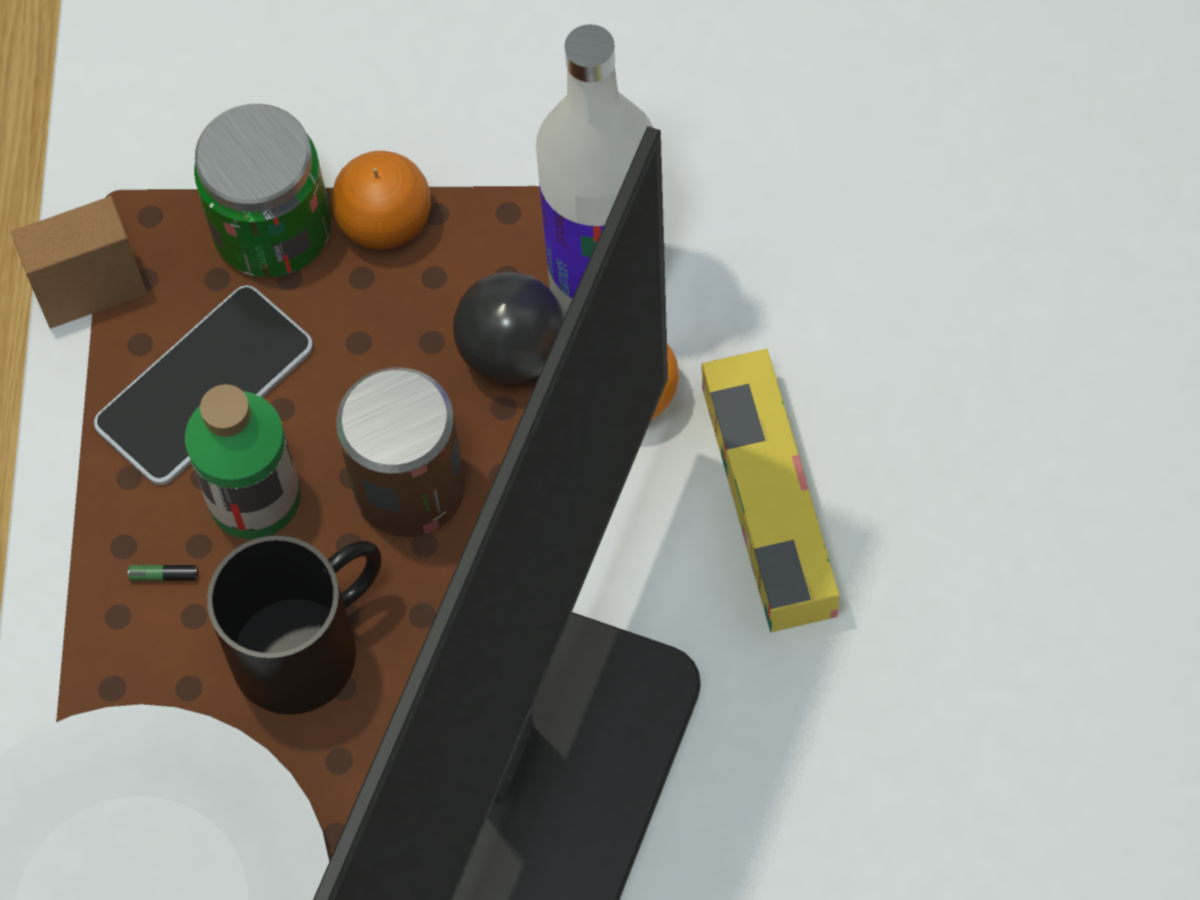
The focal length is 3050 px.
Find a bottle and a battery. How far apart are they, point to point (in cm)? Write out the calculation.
Bottle: pixel (243, 463), depth ≈ 191.6 cm
Battery: pixel (163, 573), depth ≈ 198.9 cm
Offset in the image plane ≈ 9.4 cm
Depth offset = 198.9 - 191.6 = 7.3 cm
Straight-line distance = √(offset in the image plane² + depth offset²) = √(9.4² + 7.3²) = 11.9 cm
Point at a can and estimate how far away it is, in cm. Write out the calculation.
Position in the image: (401, 451)
Opposite edges: (345, 463), (457, 441)
Apparent size = √((457 - 345)² + (463 - 441)²) = 114 px
Real size ≈ 7.2 cm
Distance from the camera = focal length · real size / apparent size = 3050 · 7.2 / 114 = 192.6 cm
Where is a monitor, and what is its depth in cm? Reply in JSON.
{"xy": [512, 621], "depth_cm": 170.5}
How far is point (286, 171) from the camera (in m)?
2.004
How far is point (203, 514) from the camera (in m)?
2.016
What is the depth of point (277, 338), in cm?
206.1
